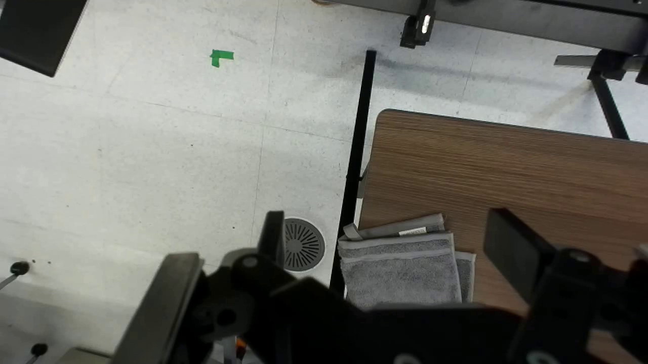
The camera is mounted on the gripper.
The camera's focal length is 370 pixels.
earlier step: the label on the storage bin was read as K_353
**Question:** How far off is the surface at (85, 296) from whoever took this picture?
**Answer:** 65.4 inches or so.

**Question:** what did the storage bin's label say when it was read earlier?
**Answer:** the bin's label said K_353.

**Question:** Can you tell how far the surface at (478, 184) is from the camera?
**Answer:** The depth is 21.2 inches.

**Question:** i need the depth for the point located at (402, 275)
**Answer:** Estimated at 22.9 inches.

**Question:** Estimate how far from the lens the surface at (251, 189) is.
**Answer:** Maybe 55.2 inches.

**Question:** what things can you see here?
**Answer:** a wood-grain table, folded grey cloth, a pale floor with a bit of green tape, a round slotted grey disc, some black metal bars and the black gripper.

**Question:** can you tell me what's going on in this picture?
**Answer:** a black gripper is seen from above near a wooden table with folded grey cloth on it, next to a pale tiled floor.

